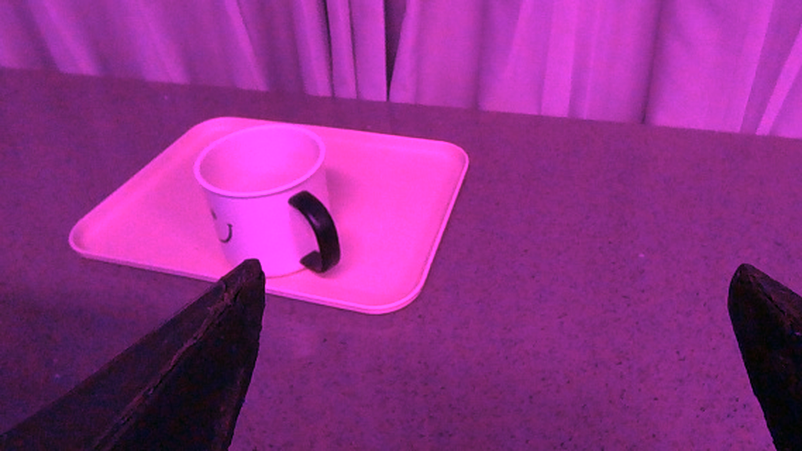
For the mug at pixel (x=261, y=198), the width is 8 cm.
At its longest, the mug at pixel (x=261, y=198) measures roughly 12 cm.
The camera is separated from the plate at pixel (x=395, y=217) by 50 cm.
